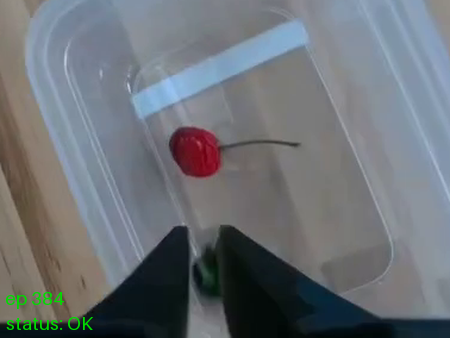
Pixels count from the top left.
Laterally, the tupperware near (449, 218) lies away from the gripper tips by 11cm to the right.
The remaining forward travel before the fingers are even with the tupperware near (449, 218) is 5cm.
